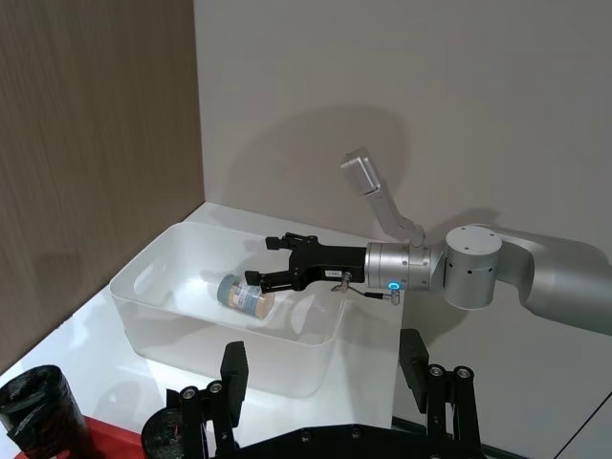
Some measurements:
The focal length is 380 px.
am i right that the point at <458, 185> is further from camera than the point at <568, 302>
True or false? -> True
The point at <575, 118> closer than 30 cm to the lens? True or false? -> False
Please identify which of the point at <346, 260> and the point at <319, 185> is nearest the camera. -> point at <346, 260>
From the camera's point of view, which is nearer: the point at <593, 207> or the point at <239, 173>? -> point at <593, 207>
